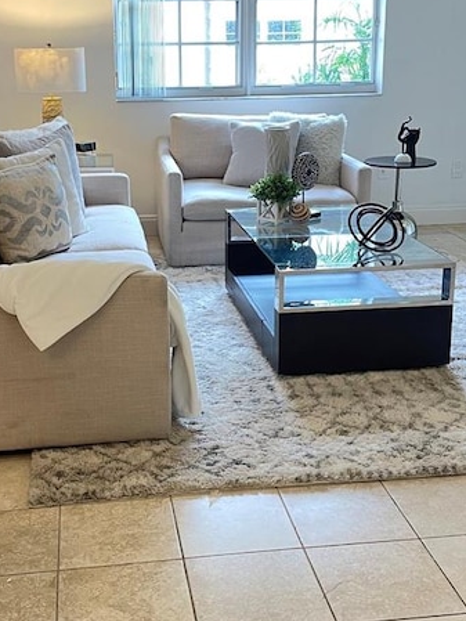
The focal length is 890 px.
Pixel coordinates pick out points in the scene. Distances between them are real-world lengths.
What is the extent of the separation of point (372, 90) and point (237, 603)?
14.5 ft

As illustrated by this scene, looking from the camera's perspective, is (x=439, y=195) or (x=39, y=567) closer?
(x=39, y=567)

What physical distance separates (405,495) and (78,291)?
1.17 meters

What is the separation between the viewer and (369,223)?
4.45 metres

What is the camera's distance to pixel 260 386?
11.2 feet

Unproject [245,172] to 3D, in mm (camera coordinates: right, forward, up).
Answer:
(74, 5313, 835)

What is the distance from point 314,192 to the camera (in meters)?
5.16

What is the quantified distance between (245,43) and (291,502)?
3879 mm

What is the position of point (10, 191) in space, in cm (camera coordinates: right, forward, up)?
(-87, 340, 46)

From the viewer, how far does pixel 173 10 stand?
5622 millimetres

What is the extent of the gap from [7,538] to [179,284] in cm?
246

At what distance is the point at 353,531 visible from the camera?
2.51m

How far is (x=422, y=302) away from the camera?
3.50 metres

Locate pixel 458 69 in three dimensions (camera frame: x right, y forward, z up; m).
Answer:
(1.53, 5.98, 1.63)

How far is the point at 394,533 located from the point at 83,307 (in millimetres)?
1124

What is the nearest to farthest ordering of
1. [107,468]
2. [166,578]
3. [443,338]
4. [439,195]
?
1. [166,578]
2. [107,468]
3. [443,338]
4. [439,195]

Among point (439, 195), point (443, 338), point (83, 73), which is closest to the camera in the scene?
point (443, 338)

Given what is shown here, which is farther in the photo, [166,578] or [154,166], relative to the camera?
[154,166]

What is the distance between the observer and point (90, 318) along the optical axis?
2.77 metres

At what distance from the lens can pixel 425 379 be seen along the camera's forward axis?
3.48 metres

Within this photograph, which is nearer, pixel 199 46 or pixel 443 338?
pixel 443 338

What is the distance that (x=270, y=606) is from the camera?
7.20 ft

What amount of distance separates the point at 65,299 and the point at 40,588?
2.86 ft
